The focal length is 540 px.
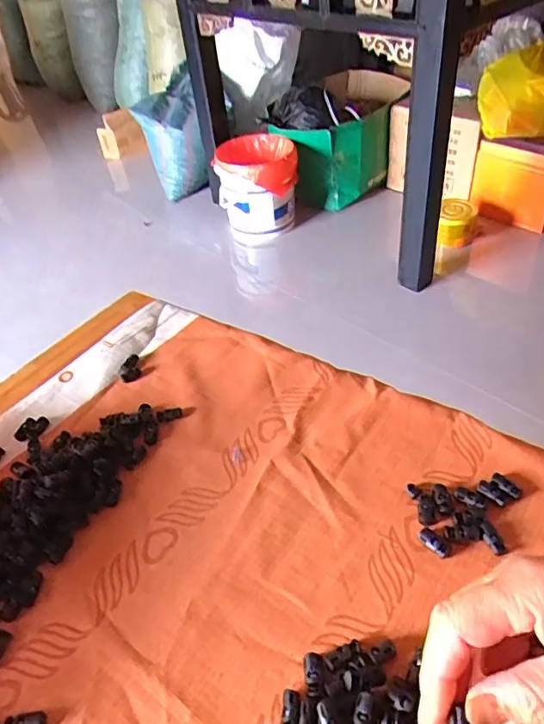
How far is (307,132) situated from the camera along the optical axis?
1.735m

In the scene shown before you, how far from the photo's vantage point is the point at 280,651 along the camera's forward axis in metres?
0.404

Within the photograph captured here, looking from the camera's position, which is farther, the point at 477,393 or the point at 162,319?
the point at 477,393

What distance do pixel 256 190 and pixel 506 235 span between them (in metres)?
0.817

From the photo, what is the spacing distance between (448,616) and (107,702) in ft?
0.898

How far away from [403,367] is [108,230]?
47.50 inches

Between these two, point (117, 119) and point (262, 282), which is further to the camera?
point (117, 119)

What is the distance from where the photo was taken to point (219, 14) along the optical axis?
1462mm

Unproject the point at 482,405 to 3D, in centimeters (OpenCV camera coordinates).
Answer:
(48.4, 10.0, 124.8)

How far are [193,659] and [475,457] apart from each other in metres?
0.305

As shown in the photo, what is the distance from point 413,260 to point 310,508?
1.158 m

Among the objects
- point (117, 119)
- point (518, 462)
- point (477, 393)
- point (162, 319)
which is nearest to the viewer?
point (518, 462)

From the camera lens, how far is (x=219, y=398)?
61.0 cm

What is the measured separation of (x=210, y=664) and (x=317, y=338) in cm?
106.9

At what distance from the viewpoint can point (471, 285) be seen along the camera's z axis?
1721 mm

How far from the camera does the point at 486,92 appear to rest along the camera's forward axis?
1639 millimetres

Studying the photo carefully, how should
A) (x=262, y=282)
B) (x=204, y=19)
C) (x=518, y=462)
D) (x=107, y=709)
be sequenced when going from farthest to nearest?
(x=262, y=282), (x=204, y=19), (x=518, y=462), (x=107, y=709)

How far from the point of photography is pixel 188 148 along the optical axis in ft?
6.322

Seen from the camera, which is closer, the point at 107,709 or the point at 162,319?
the point at 107,709

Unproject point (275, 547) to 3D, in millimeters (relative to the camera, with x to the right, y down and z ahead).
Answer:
(3, 159, 466)

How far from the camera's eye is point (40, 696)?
39.7cm

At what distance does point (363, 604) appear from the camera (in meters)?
0.424

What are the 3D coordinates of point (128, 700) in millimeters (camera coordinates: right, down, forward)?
(-103, 243, 390)
